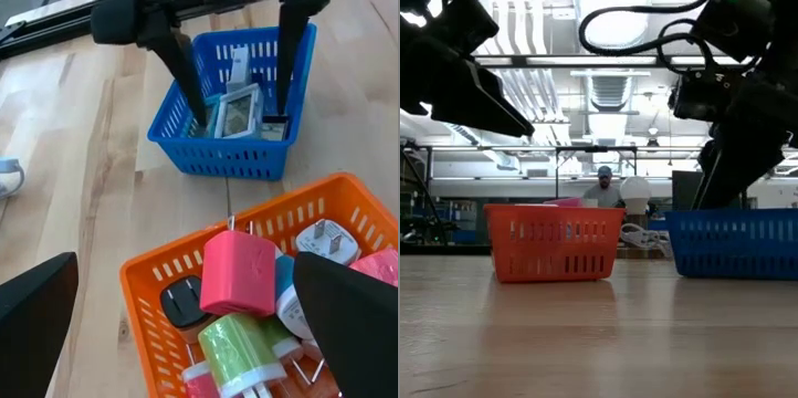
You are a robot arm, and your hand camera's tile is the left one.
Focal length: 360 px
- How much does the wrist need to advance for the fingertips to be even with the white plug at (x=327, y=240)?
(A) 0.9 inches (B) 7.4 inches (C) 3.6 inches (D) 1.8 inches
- C
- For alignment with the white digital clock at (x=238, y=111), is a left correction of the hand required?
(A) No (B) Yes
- A
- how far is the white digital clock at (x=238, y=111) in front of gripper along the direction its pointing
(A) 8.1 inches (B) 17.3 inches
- A
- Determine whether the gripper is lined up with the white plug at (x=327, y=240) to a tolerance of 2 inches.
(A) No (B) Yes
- A
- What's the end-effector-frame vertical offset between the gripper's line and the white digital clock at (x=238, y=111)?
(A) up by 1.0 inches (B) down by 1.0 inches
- A
